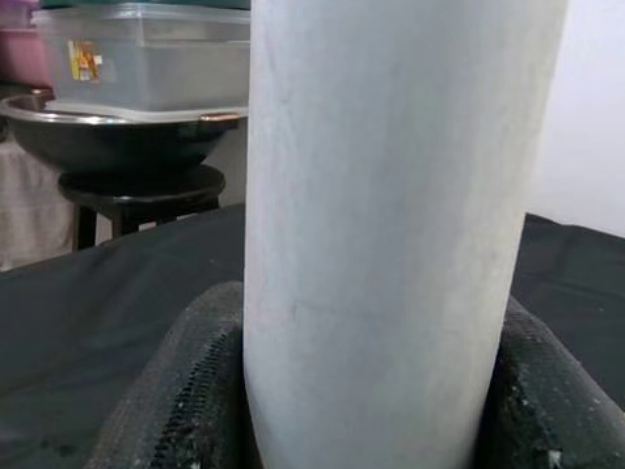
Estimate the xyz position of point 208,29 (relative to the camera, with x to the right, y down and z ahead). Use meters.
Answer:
(-0.133, -0.263, 0.680)

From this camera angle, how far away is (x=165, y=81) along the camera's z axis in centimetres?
66.8

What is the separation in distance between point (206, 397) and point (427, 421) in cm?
2.6

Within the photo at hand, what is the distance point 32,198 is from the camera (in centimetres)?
84.6

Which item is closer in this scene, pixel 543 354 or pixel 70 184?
pixel 543 354

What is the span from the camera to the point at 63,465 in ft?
0.776

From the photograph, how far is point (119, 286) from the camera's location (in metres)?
0.403

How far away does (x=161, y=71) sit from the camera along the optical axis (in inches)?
26.01

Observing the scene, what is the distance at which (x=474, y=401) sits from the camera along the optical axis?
6.5cm

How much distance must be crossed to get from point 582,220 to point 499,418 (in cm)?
60.6

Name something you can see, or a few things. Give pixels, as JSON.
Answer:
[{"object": "clear bin", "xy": [146, 58]}, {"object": "stool", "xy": [146, 195]}, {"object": "metal bowl", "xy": [119, 130]}]

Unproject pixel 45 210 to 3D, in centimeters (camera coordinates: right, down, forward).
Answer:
(-44.0, -4.0, 86.3)

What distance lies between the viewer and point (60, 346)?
1.065 feet

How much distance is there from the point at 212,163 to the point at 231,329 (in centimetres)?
76.1

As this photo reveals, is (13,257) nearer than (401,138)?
No

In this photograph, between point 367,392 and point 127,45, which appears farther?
point 127,45

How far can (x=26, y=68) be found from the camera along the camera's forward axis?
84.8 centimetres

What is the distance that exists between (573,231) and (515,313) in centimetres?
55.2
